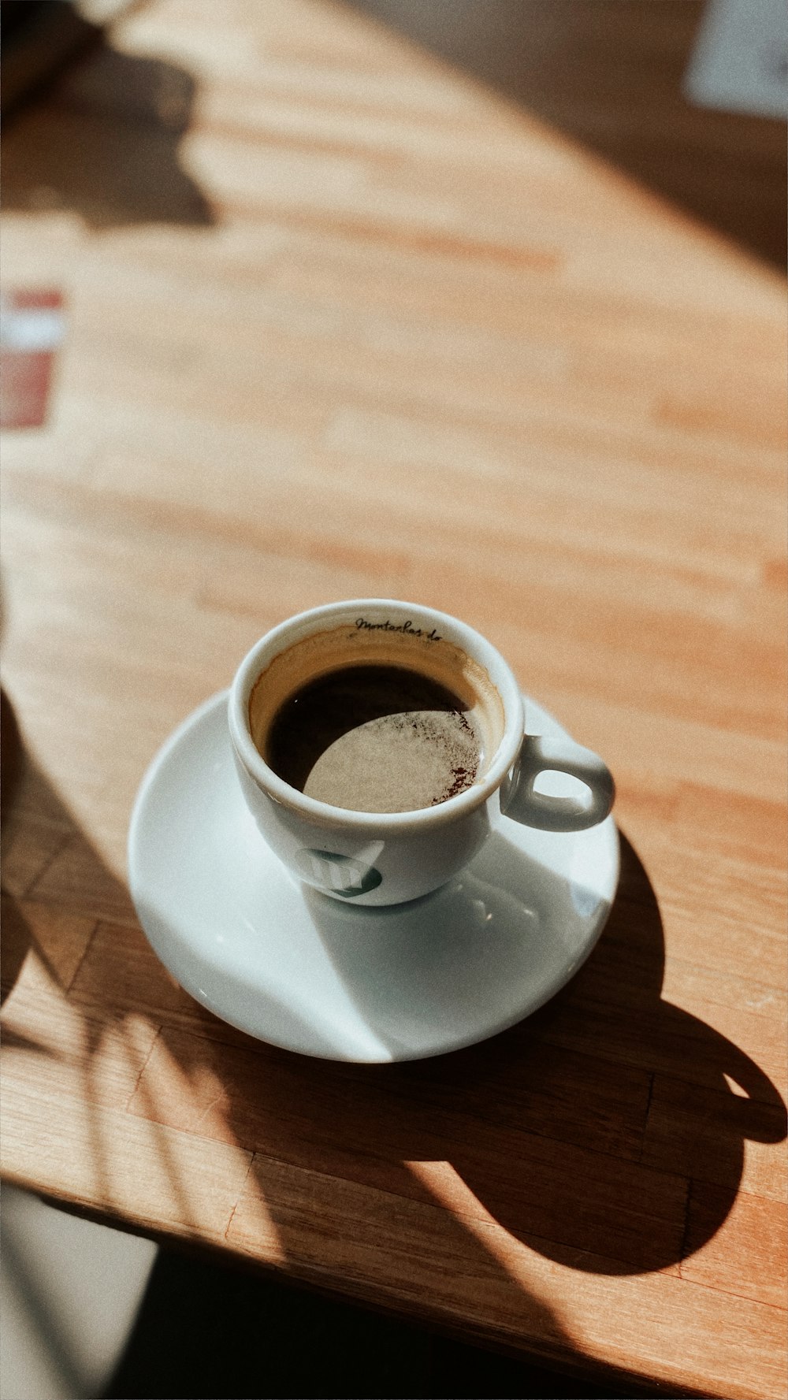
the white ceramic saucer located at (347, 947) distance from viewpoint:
34 cm
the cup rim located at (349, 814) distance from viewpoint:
31 cm
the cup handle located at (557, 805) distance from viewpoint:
34 cm
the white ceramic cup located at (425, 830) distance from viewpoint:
31 cm
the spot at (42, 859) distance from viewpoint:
38 cm
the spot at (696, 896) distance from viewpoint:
38 cm
